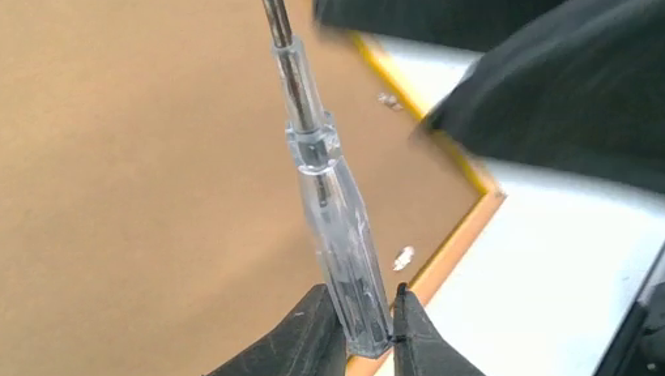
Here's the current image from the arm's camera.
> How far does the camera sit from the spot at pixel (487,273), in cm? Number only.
43.1
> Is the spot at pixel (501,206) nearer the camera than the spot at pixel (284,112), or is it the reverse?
spot at pixel (284,112)
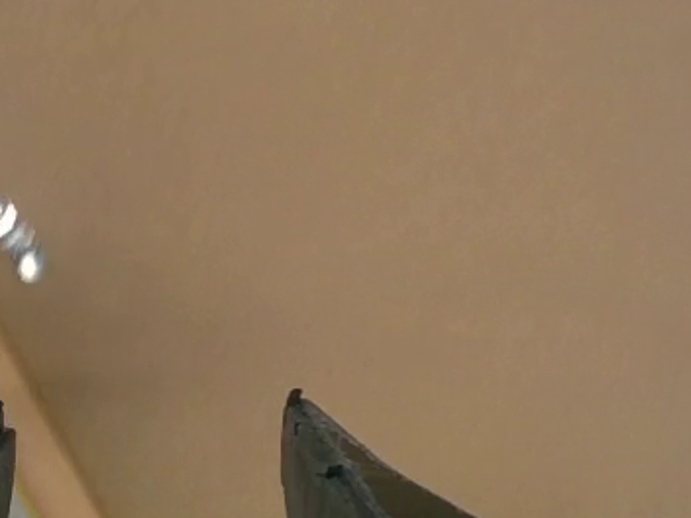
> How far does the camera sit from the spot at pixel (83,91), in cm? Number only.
22.6
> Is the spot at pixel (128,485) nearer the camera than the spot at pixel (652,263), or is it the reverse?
spot at pixel (128,485)
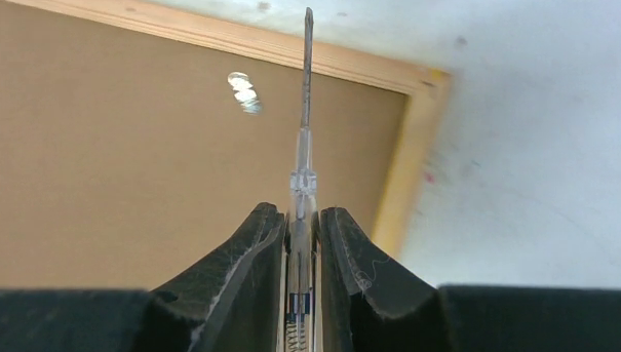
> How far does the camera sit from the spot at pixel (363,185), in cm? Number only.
25.3
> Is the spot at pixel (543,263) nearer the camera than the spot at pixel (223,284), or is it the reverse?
spot at pixel (223,284)
